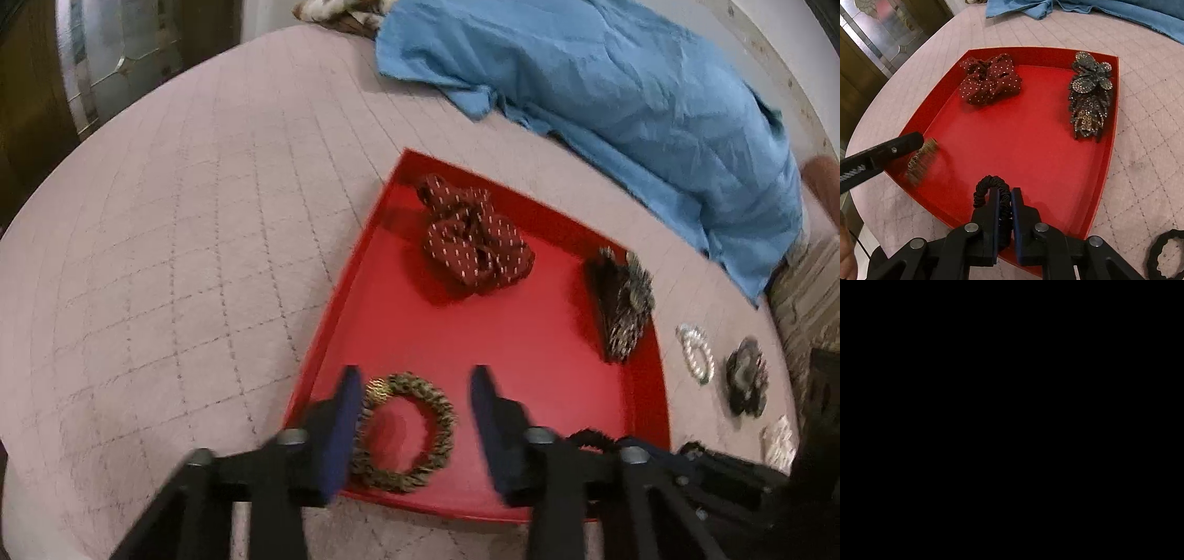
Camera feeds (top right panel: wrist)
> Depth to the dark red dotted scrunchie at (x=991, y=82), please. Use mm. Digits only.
212
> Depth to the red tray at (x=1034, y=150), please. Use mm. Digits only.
173
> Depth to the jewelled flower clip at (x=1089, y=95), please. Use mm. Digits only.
148
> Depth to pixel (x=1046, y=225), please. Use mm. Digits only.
78
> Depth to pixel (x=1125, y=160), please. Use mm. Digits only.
143
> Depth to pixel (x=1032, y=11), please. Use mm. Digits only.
352
